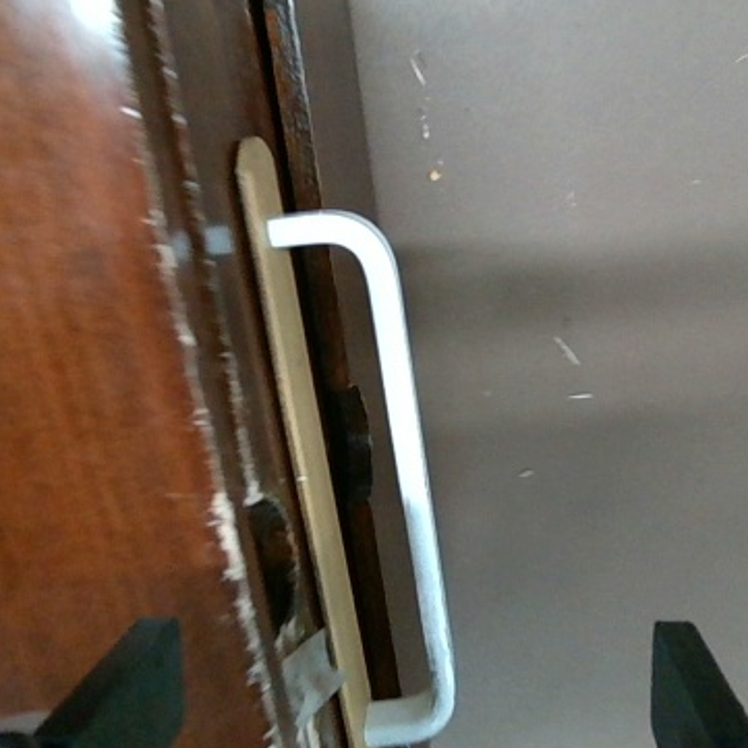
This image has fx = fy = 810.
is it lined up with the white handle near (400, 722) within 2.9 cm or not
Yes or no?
No.

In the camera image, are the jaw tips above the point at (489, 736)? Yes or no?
Yes.

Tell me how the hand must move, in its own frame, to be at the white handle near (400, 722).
1.0 cm left / 5.6 cm down / 6.5 cm forward.

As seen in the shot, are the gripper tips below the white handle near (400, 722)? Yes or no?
No.

